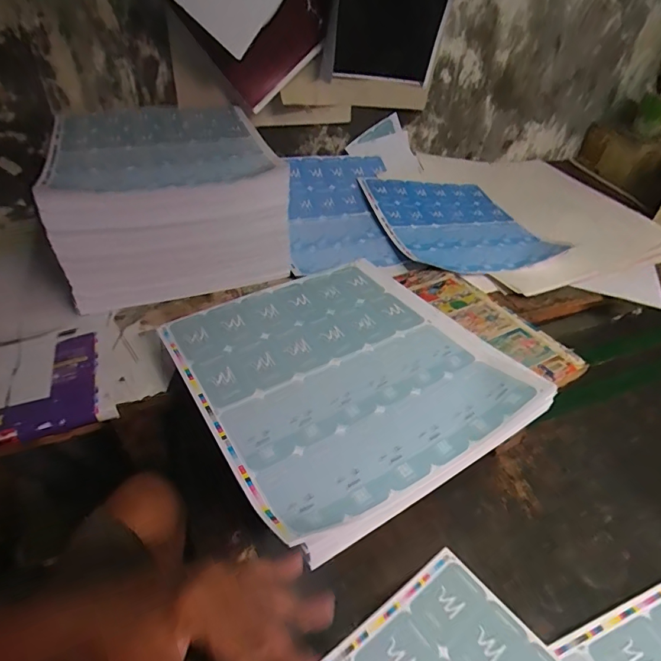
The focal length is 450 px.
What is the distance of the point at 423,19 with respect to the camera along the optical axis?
3.093 ft

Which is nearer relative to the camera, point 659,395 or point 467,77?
point 659,395

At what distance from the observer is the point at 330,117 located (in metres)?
1.051

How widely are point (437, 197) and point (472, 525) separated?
753mm

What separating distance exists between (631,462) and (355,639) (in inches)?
19.84

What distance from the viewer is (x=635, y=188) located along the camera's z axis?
1.339m

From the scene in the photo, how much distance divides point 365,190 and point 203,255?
1.497 ft

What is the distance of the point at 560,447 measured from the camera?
0.698 meters

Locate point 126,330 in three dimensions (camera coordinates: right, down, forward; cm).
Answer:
(-33.1, 0.0, 72.4)

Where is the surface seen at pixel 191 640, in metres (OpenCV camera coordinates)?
(-0.090, 0.200, 0.287)

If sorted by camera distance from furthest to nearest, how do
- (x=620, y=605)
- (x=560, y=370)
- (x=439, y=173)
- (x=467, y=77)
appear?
(x=439, y=173) > (x=467, y=77) > (x=560, y=370) > (x=620, y=605)

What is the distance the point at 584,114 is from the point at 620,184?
23.4cm

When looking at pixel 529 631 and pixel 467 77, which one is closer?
pixel 529 631

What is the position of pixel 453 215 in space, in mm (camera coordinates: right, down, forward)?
(287, -268, 1037)

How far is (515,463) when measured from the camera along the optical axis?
0.667 metres

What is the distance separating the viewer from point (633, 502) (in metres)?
0.632

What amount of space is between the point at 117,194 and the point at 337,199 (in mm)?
506

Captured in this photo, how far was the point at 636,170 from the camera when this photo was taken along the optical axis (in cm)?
129.5

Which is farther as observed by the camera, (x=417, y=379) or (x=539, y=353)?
(x=539, y=353)

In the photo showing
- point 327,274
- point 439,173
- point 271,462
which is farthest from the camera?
point 439,173

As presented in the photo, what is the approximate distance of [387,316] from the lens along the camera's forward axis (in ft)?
2.180

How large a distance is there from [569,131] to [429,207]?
660mm

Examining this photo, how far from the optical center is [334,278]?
0.748 metres
